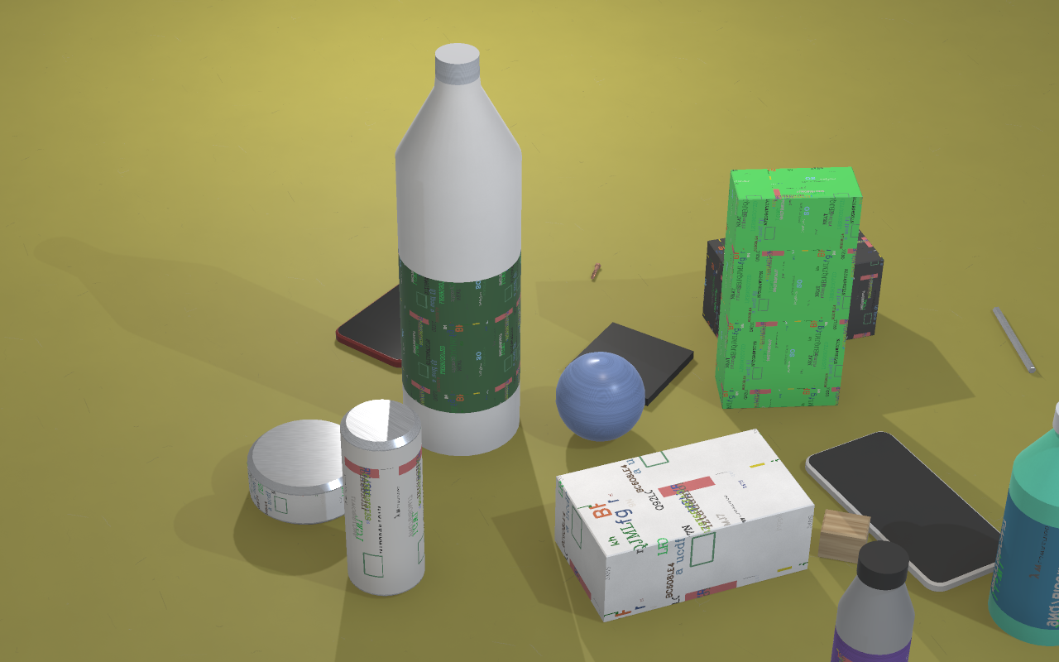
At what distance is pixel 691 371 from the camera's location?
5.380 ft

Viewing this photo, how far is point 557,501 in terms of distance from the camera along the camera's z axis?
145.0cm

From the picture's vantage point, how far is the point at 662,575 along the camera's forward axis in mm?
1402

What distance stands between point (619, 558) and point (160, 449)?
15.04 inches

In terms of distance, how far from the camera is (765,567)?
1.44 m

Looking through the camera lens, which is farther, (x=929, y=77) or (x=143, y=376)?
(x=929, y=77)

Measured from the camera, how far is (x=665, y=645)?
1.39m

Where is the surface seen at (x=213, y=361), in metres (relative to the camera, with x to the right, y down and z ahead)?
(-0.248, 0.024, 1.645)

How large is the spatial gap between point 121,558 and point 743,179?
51.6 centimetres

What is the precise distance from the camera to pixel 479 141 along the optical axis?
1.42 m

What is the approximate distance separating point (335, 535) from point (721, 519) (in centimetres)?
27.6

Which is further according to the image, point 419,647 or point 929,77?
point 929,77

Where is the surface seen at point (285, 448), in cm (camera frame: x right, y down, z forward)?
(-17.5, 8.4, 150.0)

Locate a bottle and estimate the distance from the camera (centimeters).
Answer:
[875,608], 125.1 centimeters

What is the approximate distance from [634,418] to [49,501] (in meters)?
0.43

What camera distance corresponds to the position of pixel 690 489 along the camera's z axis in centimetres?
142.9

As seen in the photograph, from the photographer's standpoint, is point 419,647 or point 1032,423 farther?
point 1032,423

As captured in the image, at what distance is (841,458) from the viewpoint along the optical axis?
1.54 metres

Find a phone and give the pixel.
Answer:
(908, 509)
